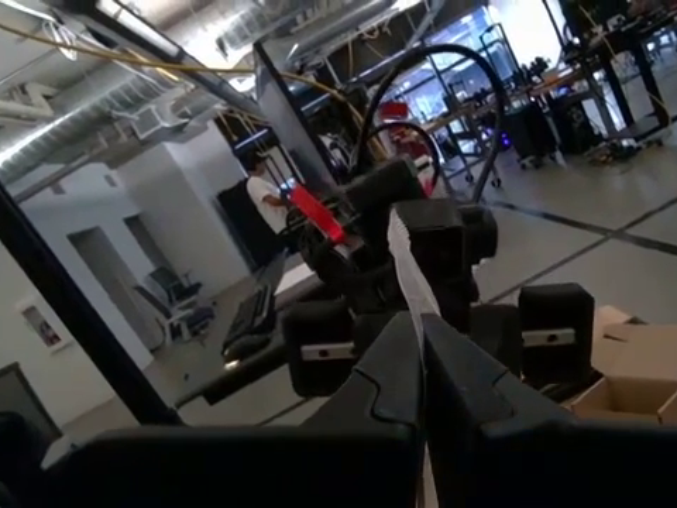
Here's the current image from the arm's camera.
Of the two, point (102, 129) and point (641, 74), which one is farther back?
Point (102, 129)

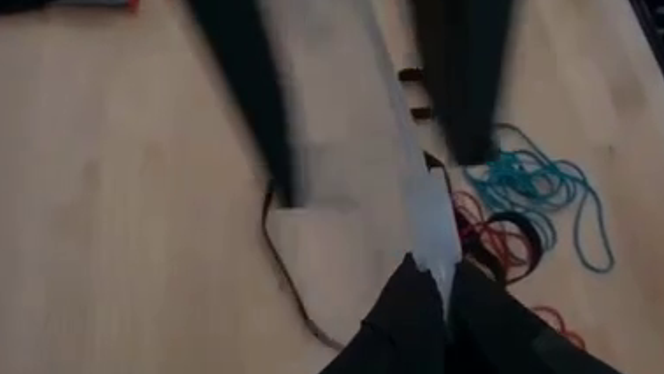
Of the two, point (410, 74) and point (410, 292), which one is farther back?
Point (410, 74)

